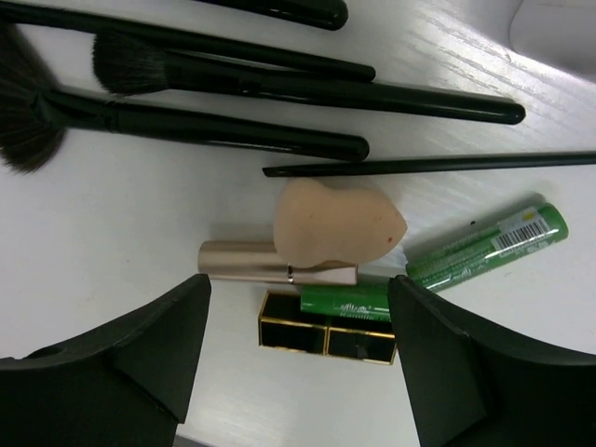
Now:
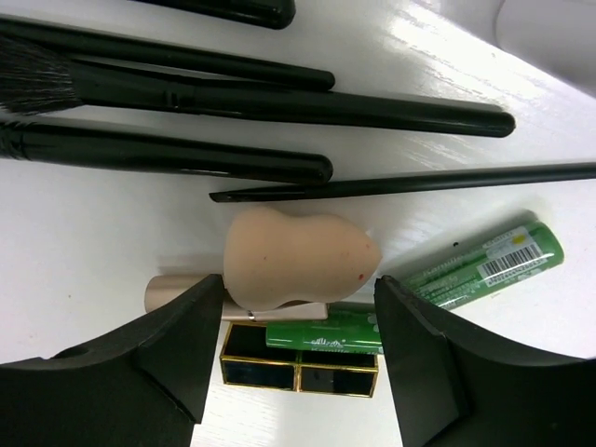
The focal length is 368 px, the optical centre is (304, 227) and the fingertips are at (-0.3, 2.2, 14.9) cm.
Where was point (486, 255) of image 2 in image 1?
[499, 230]
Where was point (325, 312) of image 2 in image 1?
[354, 278]
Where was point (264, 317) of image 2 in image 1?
[300, 280]
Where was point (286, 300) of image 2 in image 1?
[324, 259]
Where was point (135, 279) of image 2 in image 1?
[189, 243]
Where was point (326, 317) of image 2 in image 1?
[355, 283]
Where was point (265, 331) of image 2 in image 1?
[300, 296]
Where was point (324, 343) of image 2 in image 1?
[352, 308]
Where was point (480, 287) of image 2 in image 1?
[493, 258]
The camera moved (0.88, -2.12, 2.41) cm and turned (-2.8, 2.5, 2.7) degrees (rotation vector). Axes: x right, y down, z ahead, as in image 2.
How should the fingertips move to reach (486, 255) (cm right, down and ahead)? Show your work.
In image 1: (499, 230)
Lens distortion: small
Without the rotation = (499, 230) rotated by (2.8, -2.5, -2.7) degrees = (479, 204)
Parallax in y = 204 - 255 = -51 px
Pixels from centre = 204 - 227 = -23 px
Depth = (focal length * move down - pixels from centre * move ahead) / parallax = (368 * (-2.12) - (-23) * 2.41) / (-51) = (-780.16 - (-55.43)) / (-51) = -724.73 / (-51) = 14.2 cm
Right of the camera = (x - centre x) * depth / focal length = (486 - 304) * 14.2 / 368 = 7.0 cm
Down from the camera = (y - centre y) * depth / focal length = (255 - 227) * 14.2 / 368 = 1.1 cm
Offset = (right, down, depth) - fingertips = (7.0, 1.1, 14.2) - (-0.3, 2.2, 14.9) = (7.3, -1.1, -0.7) cm
Between the fingers? no
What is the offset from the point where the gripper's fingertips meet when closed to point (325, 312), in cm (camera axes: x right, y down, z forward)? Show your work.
In image 1: (354, 278)
Lens distortion: small
Without the rotation = (354, 278) rotated by (2.8, -2.5, -2.7) degrees = (339, 258)
Parallax in y = 258 - 312 = -54 px
Pixels from centre = 258 - 227 = 31 px
Depth = (focal length * move down - pixels from centre * move ahead) / parallax = (368 * (-2.12) - 31 * 2.41) / (-54) = (-780.16 - 74.71) / (-54) = -854.87 / (-54) = 15.8 cm
Right of the camera = (x - centre x) * depth / focal length = (325 - 304) * 15.8 / 368 = 0.9 cm
Down from the camera = (y - centre y) * depth / focal length = (312 - 227) * 15.8 / 368 = 3.6 cm
Offset = (right, down, depth) - fingertips = (0.9, 3.6, 15.8) - (-0.3, 2.2, 14.9) = (1.2, 1.4, 0.9) cm
Between the fingers? maybe
